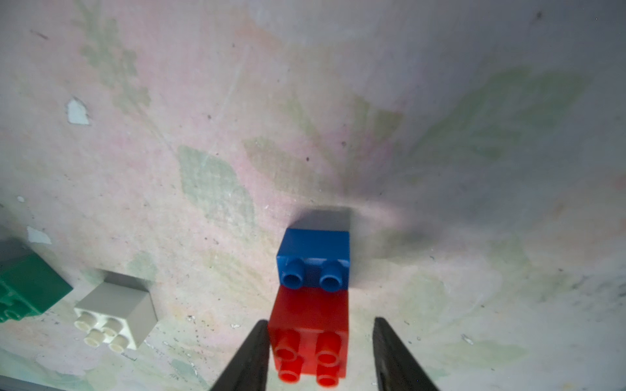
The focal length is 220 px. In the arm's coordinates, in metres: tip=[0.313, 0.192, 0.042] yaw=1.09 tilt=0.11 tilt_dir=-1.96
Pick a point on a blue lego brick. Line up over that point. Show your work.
Blue lego brick: at (314, 253)
Where the gripper would land: (315, 325)
Error right in the picture ≈ -0.002 m
Error up in the picture ≈ 0.026 m
Picture right, in the arm's axes = (cos(yaw), sin(yaw)) = (cos(1.09), sin(1.09)) = (0.462, 0.887)
Picture up, in the arm's axes = (-sin(yaw), cos(yaw)) = (-0.887, 0.462)
Move = error right × picture right + error up × picture up = -0.002 × (0.462, 0.887) + 0.026 × (-0.887, 0.462) = (-0.024, 0.010) m
New position = tip + move = (0.313, 0.192) + (-0.024, 0.010) = (0.289, 0.202) m
Length of the move = √((-0.024)² + 0.010²) = 0.026 m
Already lined up (within 0.02 m)? 0.026 ≥ 0.02, so no
